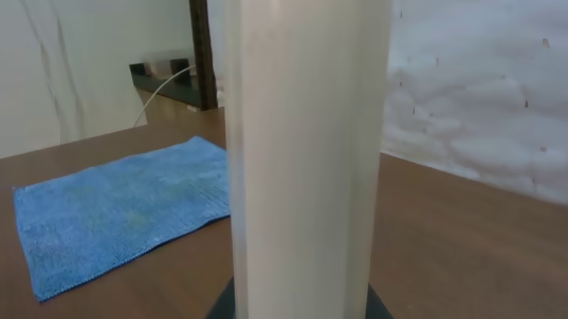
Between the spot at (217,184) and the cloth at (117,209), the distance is 0.133 m.
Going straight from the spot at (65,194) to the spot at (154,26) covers 1.194 m.
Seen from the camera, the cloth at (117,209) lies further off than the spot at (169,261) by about 0.102 m.
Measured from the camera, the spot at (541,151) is 0.404 m away.
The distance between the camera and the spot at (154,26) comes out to 1.505 m.
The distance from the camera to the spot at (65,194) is 0.508 m.
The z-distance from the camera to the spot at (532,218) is 0.378 m.
